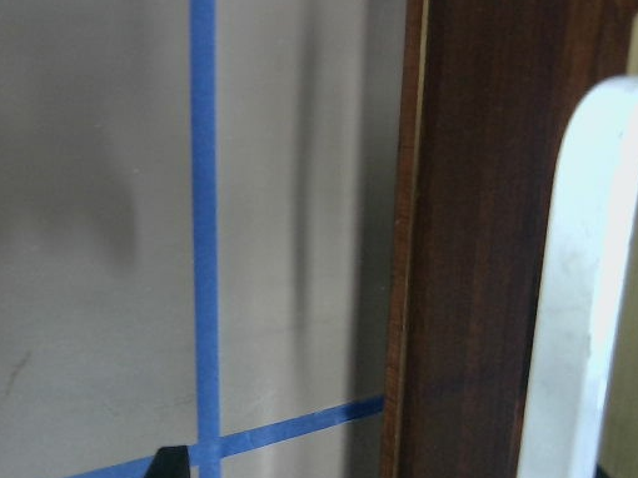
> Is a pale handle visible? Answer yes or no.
yes
